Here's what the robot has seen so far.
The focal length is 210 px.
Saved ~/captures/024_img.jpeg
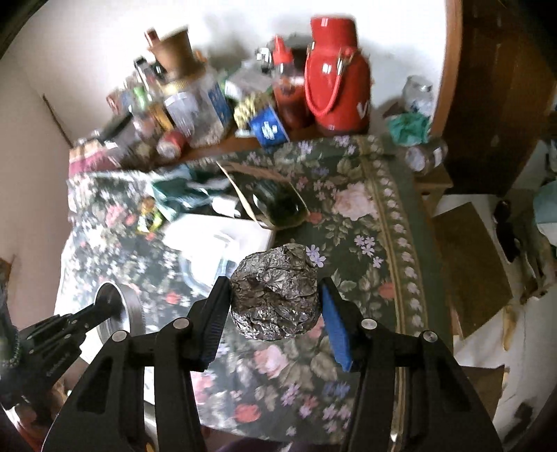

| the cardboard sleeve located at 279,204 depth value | 226 mm. |
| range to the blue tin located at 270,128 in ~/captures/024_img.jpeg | 296 mm. |
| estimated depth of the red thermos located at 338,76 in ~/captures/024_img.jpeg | 217 mm. |
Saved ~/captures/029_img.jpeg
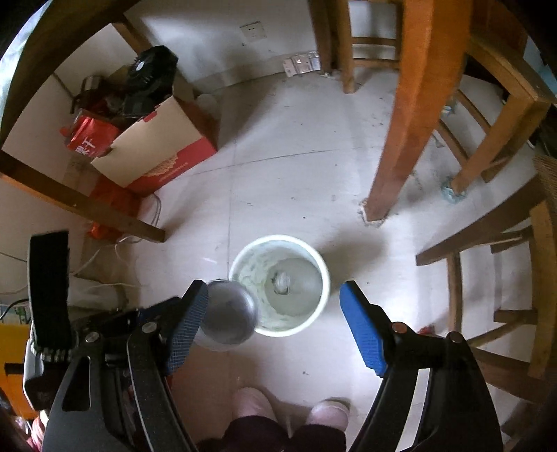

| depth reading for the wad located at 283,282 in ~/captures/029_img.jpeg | 512 mm. |
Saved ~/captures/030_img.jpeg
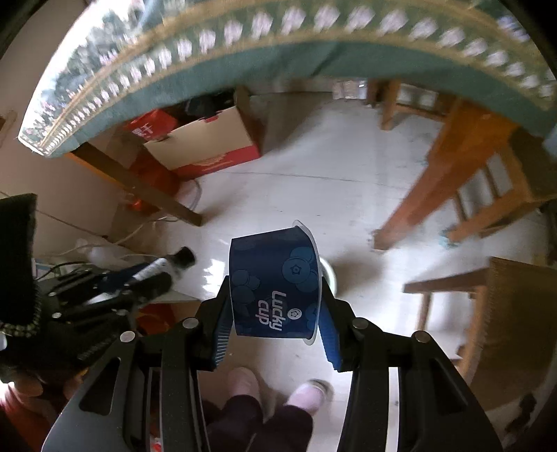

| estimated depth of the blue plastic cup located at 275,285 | 98 mm. |
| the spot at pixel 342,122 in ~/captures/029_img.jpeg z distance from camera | 620 mm. |
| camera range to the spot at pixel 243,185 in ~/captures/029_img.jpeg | 644 mm. |
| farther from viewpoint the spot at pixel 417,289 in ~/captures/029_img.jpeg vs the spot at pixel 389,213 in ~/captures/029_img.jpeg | The spot at pixel 389,213 in ~/captures/029_img.jpeg. |
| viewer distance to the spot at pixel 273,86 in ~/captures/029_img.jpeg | 750 mm. |
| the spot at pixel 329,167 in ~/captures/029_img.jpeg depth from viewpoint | 588 mm. |
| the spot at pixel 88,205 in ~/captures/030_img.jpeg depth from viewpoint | 701 mm. |
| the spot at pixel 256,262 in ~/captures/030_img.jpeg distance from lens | 101 mm. |
